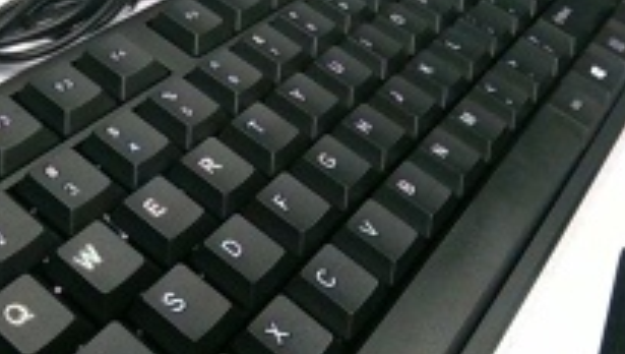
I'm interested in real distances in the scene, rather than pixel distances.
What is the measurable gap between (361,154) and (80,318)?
0.085 metres

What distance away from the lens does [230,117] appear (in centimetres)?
17.3

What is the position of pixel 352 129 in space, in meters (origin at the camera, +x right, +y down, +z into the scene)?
(0.010, -0.012, 0.178)

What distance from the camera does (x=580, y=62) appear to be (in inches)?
9.27

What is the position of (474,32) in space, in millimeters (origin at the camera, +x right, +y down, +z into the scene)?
(51, -47, 228)

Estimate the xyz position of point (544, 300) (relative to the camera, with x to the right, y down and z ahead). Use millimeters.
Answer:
(60, 33, 182)

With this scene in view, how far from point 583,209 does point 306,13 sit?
0.337ft

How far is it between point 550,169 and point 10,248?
5.65 inches

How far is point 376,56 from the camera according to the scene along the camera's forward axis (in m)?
0.203

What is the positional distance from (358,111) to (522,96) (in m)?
0.058

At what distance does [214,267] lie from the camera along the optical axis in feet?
0.452

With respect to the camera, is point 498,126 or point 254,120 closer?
point 254,120

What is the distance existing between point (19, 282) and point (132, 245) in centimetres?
2.6

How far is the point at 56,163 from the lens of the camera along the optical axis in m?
0.140

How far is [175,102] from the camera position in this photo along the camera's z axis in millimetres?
164

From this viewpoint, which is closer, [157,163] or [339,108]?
[157,163]

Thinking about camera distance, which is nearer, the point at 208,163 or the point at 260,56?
the point at 208,163

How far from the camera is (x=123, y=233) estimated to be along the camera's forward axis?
0.455ft

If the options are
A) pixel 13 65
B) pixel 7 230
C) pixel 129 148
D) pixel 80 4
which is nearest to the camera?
pixel 7 230

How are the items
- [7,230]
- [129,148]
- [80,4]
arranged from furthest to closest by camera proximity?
1. [80,4]
2. [129,148]
3. [7,230]

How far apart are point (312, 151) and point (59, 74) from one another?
6.5cm

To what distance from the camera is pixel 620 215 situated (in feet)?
0.706

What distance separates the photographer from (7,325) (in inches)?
4.43
